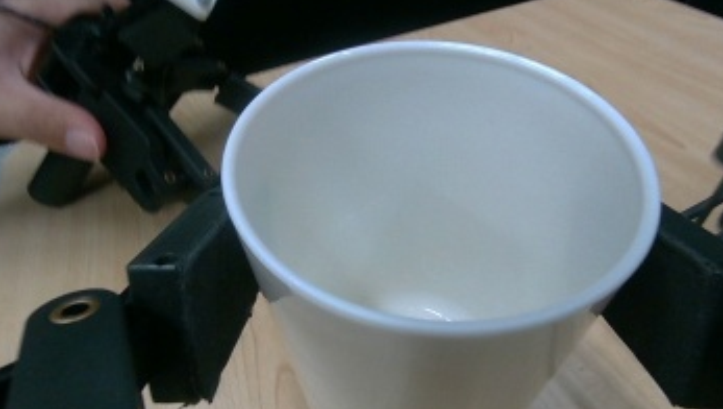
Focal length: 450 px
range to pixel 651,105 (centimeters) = 31.7
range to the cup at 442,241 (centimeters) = 12.9
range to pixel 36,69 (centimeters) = 20.8
